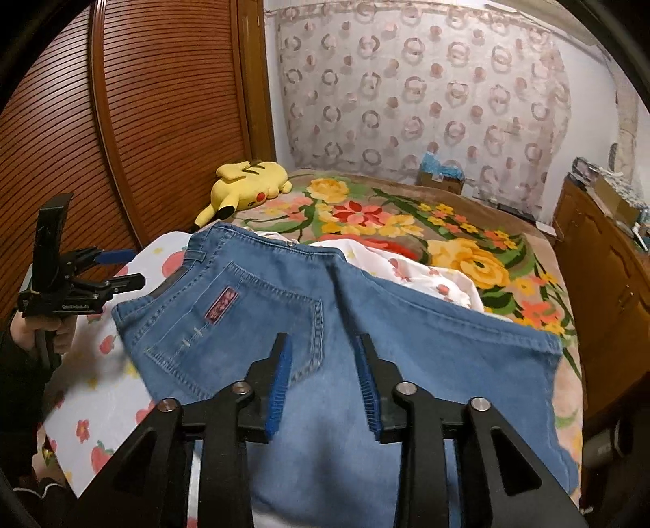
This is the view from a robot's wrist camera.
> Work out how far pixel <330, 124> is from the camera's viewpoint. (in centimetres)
169.0cm
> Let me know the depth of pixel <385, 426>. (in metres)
0.062m
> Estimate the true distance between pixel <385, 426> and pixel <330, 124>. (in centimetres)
204.0cm
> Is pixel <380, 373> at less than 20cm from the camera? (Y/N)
Y
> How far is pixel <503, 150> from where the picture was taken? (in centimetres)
121.8cm
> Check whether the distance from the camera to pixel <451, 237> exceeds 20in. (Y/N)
Y
